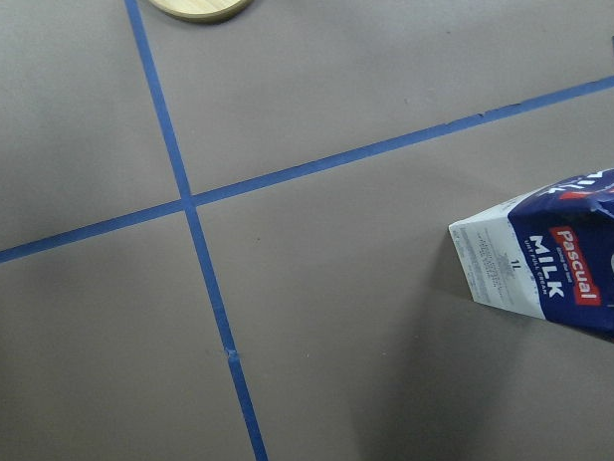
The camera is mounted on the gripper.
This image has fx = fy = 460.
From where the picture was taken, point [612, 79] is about 0.405 meters away.
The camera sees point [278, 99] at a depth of 0.398 meters.
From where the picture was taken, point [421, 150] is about 0.399 meters away.
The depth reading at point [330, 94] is 0.399 meters.
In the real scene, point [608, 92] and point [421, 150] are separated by 0.175 meters, point to point.
